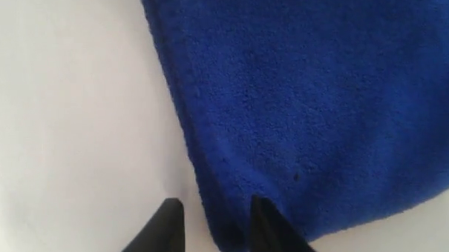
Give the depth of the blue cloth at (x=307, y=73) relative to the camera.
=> about 0.133 m
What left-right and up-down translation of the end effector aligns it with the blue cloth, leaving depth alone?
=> right: 0.033 m; up: 0.044 m
